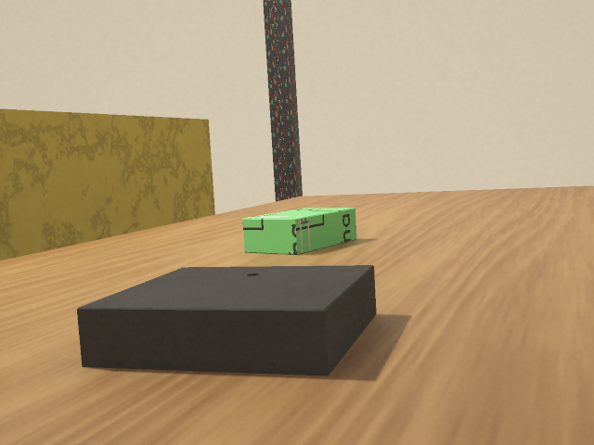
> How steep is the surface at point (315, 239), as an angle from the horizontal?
about 90 deg
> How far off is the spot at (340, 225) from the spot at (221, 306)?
about 33.2 centimetres
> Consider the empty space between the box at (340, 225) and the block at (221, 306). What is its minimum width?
about 18.6 centimetres
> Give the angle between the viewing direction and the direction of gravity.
about 84 deg
